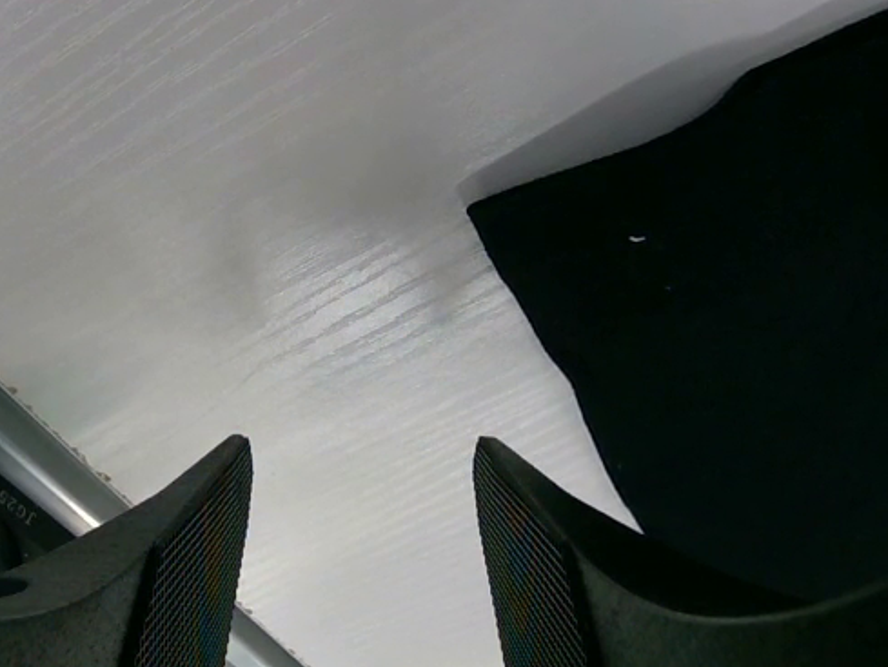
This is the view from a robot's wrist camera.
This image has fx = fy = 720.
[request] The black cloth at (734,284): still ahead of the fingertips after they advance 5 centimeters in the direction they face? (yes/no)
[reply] no
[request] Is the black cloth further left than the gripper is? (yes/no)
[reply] no
